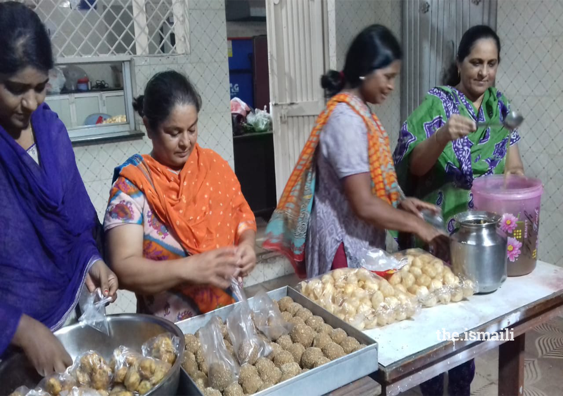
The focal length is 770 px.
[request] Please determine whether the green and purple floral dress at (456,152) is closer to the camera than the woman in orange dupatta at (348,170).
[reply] No.
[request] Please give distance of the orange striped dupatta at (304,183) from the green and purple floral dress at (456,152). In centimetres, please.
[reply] Approx. 62.4 cm.
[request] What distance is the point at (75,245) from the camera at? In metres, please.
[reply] Approx. 2.098 m.
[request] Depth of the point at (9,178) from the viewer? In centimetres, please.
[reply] Approx. 196.3 cm.
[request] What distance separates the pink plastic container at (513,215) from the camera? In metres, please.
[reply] Approx. 2.399 m.
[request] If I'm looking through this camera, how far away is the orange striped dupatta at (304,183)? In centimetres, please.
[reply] Approx. 248.9 cm.
